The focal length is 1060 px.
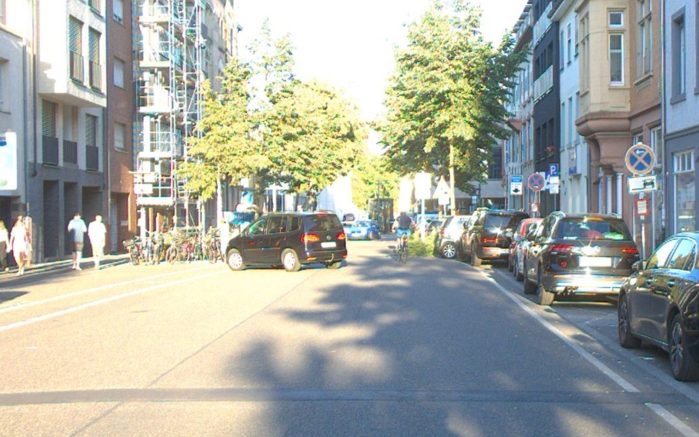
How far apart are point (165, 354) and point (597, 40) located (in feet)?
79.0

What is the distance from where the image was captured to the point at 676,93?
89.6 ft

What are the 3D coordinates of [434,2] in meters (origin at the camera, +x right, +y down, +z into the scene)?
(3.53, -8.50, 43.54)

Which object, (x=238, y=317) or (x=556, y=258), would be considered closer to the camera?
(x=238, y=317)

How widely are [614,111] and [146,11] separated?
26.2 meters

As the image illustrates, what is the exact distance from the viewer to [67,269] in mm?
35359

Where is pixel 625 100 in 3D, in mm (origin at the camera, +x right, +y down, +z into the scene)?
(8701, -3561, 32798)

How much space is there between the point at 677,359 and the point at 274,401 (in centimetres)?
430

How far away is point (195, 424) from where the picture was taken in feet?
26.1

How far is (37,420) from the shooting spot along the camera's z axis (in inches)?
324

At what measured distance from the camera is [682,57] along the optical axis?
89.4 ft

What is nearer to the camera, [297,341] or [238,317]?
[297,341]

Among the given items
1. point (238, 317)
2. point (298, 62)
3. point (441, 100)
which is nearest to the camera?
point (238, 317)

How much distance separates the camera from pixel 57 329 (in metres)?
15.8

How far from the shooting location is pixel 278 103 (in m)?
53.2

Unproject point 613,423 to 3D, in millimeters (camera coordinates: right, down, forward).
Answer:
(2021, 1495, 7962)

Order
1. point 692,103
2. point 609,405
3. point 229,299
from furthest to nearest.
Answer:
point 692,103, point 229,299, point 609,405

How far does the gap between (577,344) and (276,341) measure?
376cm

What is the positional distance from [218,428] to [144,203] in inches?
1700

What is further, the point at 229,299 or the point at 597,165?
the point at 597,165

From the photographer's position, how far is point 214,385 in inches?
385

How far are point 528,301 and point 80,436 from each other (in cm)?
1293

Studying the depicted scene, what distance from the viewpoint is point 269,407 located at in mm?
8708
